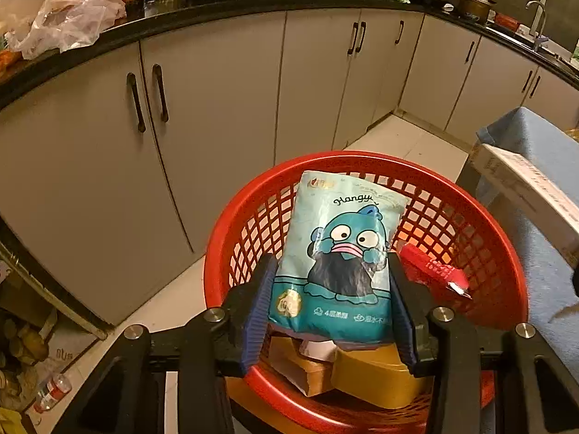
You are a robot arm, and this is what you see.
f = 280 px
<question>Confirm or deny: the teal pack at column 332, row 280 is wider than 2 cm.</question>
<answer>Yes.</answer>
<question>what is distance between the teal pack at column 332, row 280 and the basket at column 444, row 222
Round it.</question>
<answer>17 cm.</answer>
